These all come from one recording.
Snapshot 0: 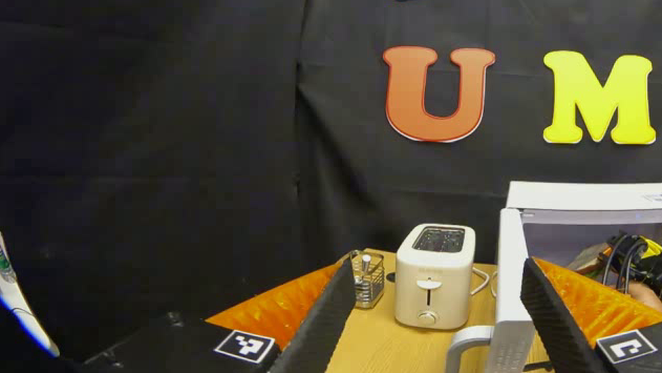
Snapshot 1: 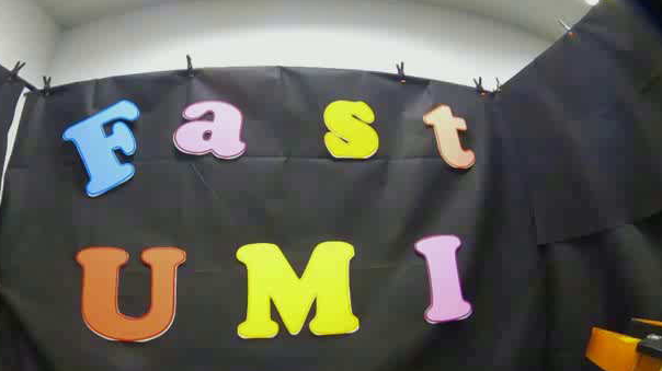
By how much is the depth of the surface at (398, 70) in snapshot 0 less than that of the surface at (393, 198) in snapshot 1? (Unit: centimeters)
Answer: 22.1
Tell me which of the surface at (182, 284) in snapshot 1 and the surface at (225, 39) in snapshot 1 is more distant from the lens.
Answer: surface at (225, 39) in snapshot 1
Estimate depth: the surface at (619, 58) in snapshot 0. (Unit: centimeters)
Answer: 58.0
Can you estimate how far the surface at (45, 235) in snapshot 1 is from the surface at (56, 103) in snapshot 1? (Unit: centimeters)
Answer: 54.5
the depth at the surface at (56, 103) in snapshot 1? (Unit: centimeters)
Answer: 89.2
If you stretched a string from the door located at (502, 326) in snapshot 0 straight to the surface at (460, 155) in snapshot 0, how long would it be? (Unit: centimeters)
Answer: 68.4
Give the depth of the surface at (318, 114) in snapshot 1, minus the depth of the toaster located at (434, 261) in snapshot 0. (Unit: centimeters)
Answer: 65.4
